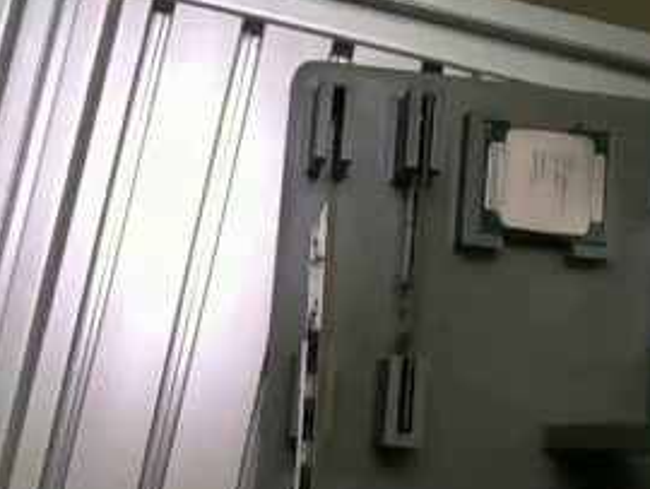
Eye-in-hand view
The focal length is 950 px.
Comparing pixel <610, 10> and pixel <270, 51>, the more distant object is pixel <610, 10>.
Between pixel <270, 51> and pixel <487, 128>, the distance is 3.8 in.
Judging by eye, pixel <63, 369> is 14.8 in from the camera.
